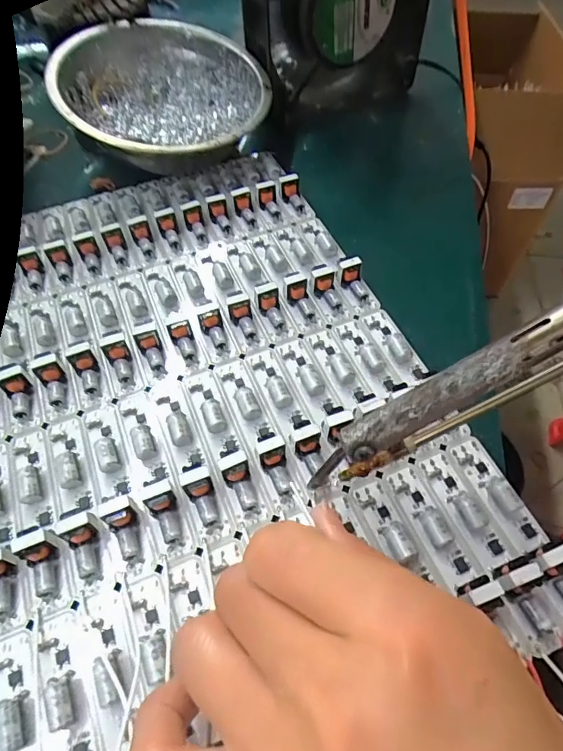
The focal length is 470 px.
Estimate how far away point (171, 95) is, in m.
0.272
